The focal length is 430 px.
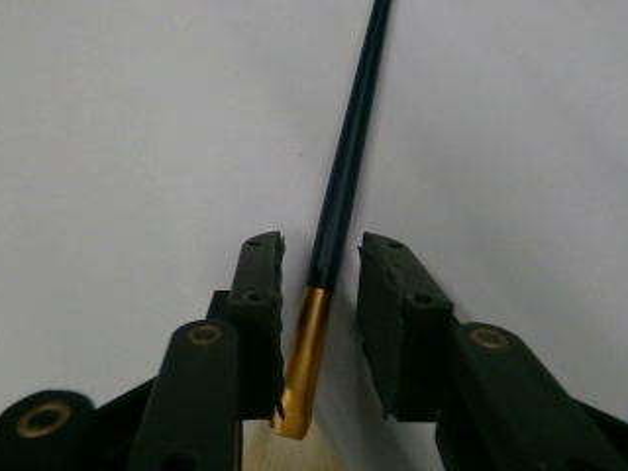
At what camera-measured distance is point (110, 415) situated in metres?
0.058

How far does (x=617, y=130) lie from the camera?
12.6cm

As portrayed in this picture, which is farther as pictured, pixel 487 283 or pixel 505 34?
pixel 505 34

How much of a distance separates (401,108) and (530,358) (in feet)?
0.289

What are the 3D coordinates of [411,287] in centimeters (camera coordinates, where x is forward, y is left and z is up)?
(7.5, -1.6, -0.9)

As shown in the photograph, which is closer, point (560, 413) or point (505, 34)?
point (560, 413)

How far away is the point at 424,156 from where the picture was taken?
12.7 cm

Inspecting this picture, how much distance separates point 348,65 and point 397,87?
1.7cm

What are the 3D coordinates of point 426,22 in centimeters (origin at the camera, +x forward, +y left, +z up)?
(14.1, -3.6, 6.9)

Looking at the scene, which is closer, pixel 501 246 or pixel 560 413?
pixel 560 413

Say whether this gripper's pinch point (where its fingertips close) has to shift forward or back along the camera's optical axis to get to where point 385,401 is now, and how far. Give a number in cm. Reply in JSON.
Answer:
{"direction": "back", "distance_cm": 3.4}

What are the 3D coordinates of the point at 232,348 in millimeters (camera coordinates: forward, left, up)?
(64, 12, -17)

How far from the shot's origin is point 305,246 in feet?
0.394

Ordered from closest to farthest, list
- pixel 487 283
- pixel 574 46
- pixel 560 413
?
pixel 560 413 < pixel 487 283 < pixel 574 46

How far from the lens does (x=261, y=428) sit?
0.318 feet

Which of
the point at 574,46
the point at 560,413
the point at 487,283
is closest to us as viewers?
the point at 560,413

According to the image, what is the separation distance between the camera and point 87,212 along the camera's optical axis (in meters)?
0.127

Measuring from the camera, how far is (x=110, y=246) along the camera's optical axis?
123mm

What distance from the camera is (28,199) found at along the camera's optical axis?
0.426 feet

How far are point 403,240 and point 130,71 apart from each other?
0.353 ft

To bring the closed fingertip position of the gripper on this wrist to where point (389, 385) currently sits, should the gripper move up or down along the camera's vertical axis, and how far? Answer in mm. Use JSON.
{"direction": "down", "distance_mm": 20}

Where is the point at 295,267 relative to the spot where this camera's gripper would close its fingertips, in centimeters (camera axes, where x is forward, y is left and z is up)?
(0.6, 0.5, -0.2)

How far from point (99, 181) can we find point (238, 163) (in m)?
0.045

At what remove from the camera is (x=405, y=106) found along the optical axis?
132 millimetres

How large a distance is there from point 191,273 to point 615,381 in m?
0.109

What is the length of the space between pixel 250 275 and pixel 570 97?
0.363 ft

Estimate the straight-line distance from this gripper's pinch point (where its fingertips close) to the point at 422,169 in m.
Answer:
0.043
